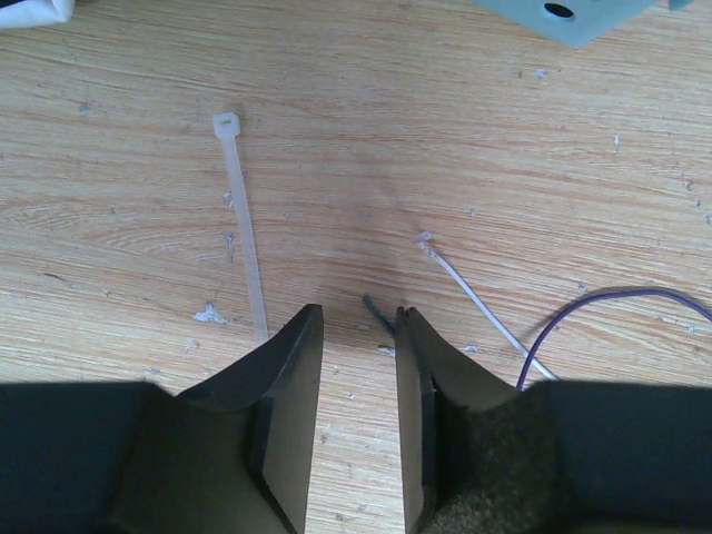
Relative to the camera, the surface at <571, 309> sits at a depth of 0.146 meters.
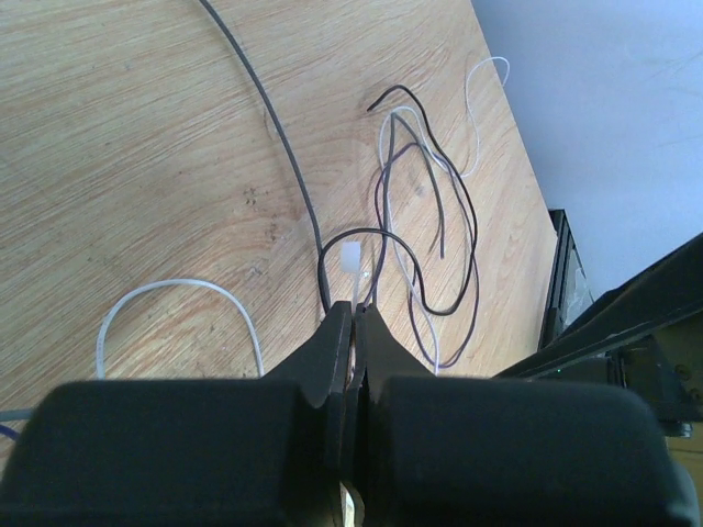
Relative to the camera, the surface at <510, 278> sits at a depth of 0.467 meters.
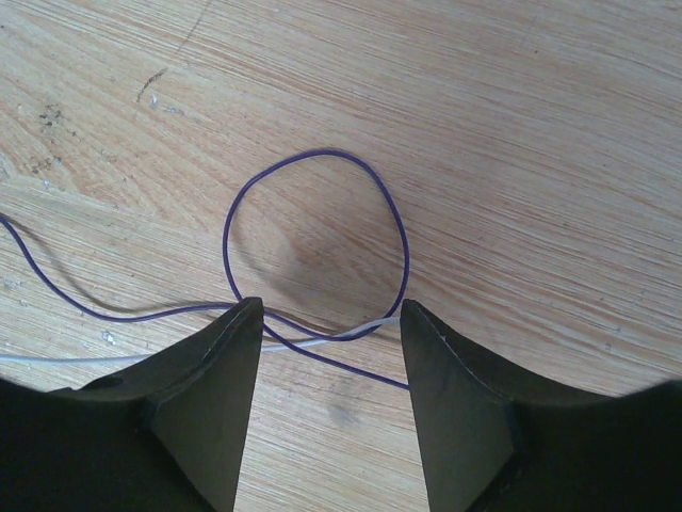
Relative to the camera, the surface at <491, 106> sits at a depth of 0.148 meters.
